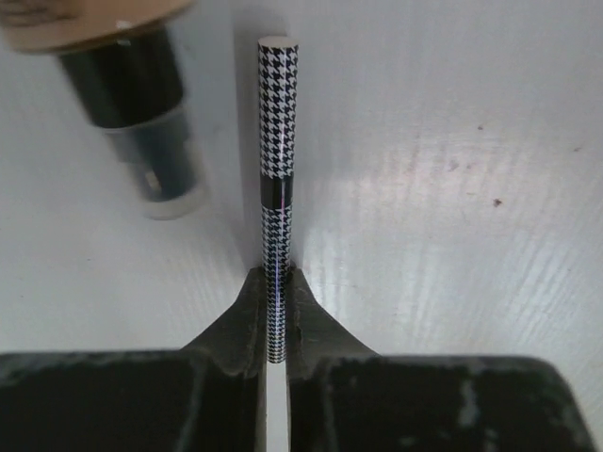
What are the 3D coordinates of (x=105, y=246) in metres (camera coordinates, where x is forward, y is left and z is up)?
(0.139, 0.069, -0.007)

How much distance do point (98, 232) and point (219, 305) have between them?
5.4 cm

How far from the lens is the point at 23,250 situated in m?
0.140

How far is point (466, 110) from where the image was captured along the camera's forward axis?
110mm

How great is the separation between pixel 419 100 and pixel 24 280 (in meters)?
0.154

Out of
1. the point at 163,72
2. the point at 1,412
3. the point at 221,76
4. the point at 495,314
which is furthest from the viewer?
the point at 495,314

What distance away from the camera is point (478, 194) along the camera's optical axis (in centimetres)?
12.7

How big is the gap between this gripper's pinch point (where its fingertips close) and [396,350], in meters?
0.071

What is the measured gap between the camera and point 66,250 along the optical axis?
14.1 cm

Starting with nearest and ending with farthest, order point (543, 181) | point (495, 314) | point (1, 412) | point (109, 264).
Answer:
point (1, 412) < point (543, 181) < point (109, 264) < point (495, 314)

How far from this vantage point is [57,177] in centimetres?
12.1

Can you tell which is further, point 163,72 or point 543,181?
point 543,181

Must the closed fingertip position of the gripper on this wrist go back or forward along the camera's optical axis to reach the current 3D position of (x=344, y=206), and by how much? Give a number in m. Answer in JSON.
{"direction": "back", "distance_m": 0.019}

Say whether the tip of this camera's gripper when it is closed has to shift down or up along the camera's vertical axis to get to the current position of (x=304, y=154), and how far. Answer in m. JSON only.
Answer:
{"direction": "up", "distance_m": 0.039}

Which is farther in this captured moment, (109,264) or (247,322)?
(109,264)

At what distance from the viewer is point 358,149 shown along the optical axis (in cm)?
11.6

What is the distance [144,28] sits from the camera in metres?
0.072

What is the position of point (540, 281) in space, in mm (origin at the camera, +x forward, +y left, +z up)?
(153, -88, -20)

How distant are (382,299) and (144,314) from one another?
0.097 m

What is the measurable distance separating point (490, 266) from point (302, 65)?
9.9 centimetres

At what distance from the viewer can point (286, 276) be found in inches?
5.18

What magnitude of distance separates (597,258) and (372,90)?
4.15 inches

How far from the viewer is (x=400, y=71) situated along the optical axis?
0.102 meters

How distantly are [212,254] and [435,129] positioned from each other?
8.3 centimetres

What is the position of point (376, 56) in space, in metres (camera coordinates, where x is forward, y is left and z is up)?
(0.100, -0.018, 0.042)

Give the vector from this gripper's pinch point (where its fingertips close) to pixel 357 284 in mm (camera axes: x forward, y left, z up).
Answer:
(4, -29, -4)

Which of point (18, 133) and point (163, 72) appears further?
point (18, 133)
